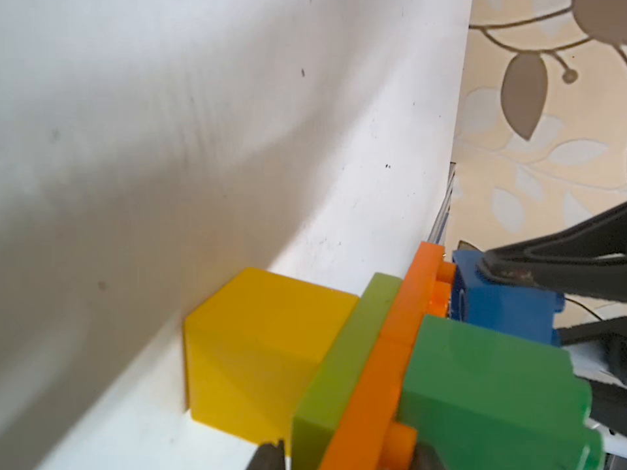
Teleop question: on the wrist feed, do I drive up or down to aim at the green brick @ x=319, y=411? -> up
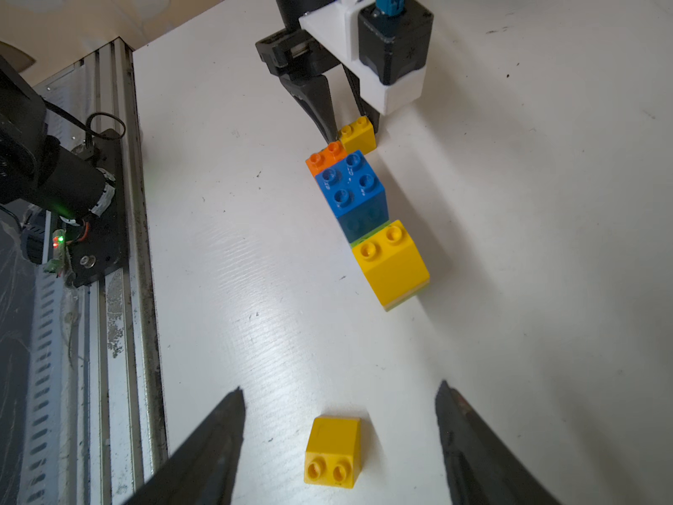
Teleop question: on the wrist feed, do I drive up or down to aim at the small yellow brick @ x=356, y=139? -> up
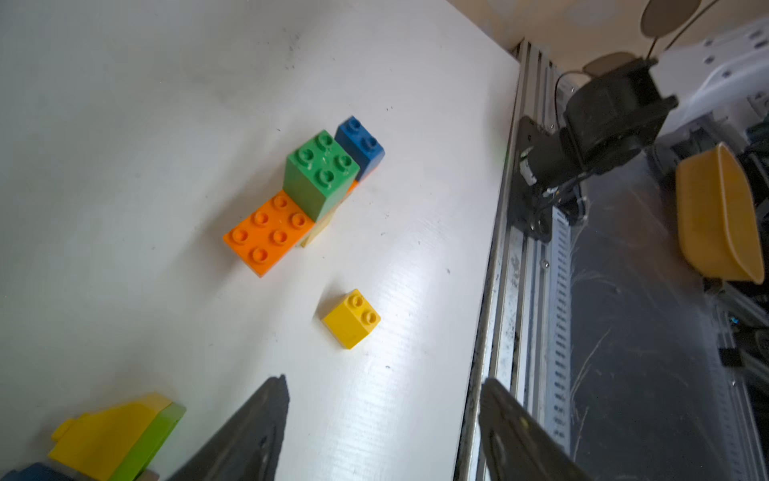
Teleop question: on the wrist feed, do I drive up or down to aim at the orange plate @ x=265, y=236? -> up
